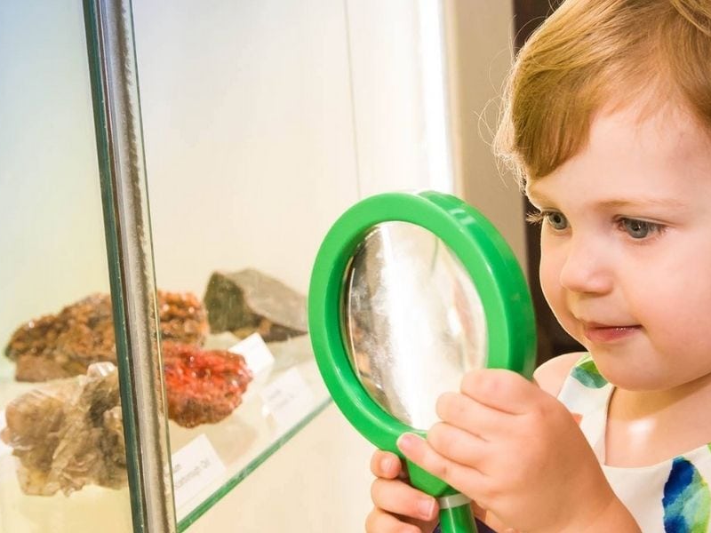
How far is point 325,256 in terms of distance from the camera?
1.51ft

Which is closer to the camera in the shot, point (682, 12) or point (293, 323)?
point (682, 12)

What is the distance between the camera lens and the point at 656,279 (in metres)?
0.51

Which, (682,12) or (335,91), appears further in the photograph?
(335,91)

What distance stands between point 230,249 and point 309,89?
0.19m

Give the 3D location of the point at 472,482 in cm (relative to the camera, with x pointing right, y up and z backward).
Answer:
(6, -10, -44)

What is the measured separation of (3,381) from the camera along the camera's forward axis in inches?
23.3

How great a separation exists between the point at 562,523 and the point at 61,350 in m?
0.33

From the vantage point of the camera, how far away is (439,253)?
17.1 inches

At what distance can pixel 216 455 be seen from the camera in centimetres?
79

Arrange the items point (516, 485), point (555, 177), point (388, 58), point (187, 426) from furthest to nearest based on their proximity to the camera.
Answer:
point (388, 58) → point (187, 426) → point (555, 177) → point (516, 485)

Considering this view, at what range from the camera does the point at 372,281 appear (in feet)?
1.56

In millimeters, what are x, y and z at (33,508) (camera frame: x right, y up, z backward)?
(-198, -149, -574)

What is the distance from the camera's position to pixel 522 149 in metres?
0.58

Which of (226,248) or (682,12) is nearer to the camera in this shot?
(682,12)

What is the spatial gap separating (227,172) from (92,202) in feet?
1.11

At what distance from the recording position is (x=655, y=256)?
20.2 inches

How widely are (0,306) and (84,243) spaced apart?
0.21ft

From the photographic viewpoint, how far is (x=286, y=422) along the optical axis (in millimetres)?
913

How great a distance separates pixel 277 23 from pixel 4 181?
0.42 meters

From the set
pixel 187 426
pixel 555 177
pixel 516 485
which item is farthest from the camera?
pixel 187 426

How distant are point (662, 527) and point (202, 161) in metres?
0.49

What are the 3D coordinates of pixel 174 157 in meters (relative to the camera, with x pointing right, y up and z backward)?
(-0.15, 0.09, -0.78)
